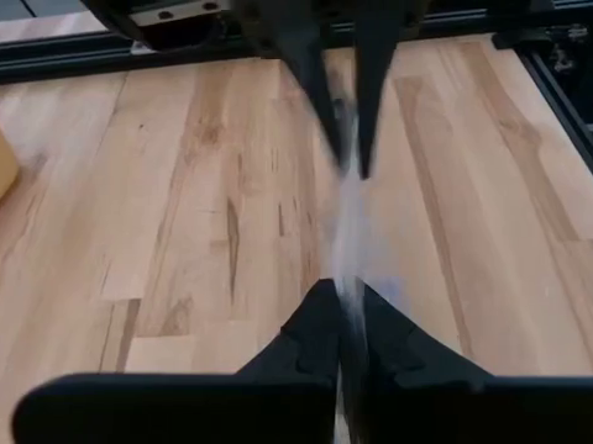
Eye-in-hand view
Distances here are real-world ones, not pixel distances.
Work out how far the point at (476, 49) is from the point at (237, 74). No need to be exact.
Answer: 276 millimetres
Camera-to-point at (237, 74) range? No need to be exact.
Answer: 473 millimetres
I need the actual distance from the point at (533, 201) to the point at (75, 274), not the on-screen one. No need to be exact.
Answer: 370 millimetres
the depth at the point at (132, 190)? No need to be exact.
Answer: 374 millimetres
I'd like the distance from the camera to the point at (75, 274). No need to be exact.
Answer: 322 millimetres
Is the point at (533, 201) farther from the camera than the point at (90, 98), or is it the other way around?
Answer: the point at (90, 98)
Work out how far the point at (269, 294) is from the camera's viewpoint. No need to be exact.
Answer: 292 millimetres
